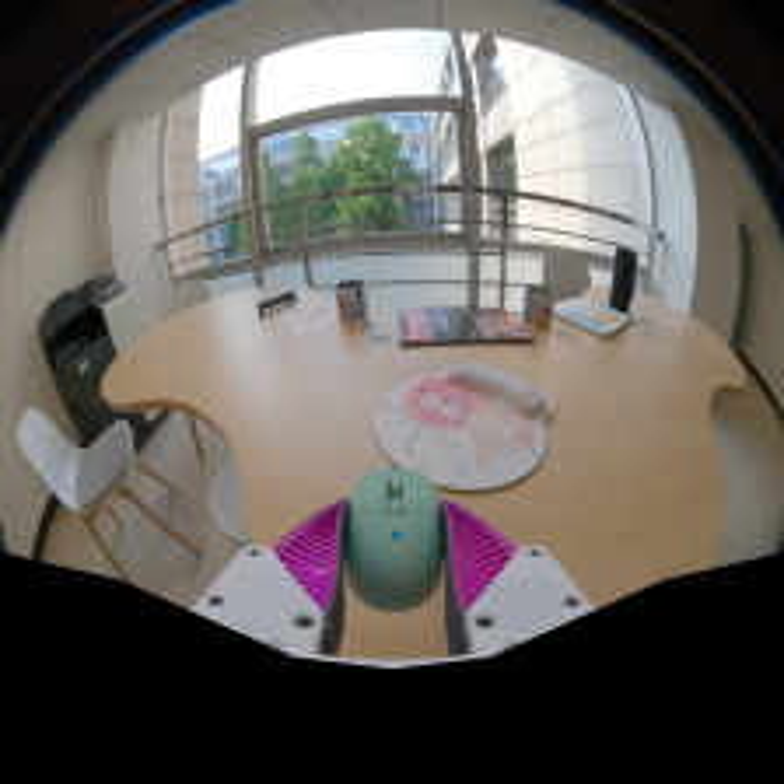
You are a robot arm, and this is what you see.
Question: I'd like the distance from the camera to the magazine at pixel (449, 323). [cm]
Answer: About 64.9 centimeters.

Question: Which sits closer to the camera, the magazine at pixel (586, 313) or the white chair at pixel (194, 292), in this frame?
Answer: The magazine.

